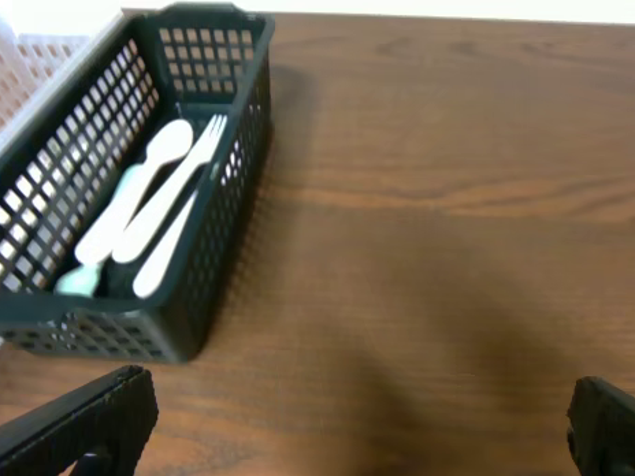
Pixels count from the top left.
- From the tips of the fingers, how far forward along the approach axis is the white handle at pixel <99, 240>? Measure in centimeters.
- Roughly 21.0 cm
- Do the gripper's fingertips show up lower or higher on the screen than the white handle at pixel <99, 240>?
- Lower
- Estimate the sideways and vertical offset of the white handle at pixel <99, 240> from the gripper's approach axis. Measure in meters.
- Left by 0.184 m, then down by 0.055 m
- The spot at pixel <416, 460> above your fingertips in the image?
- No
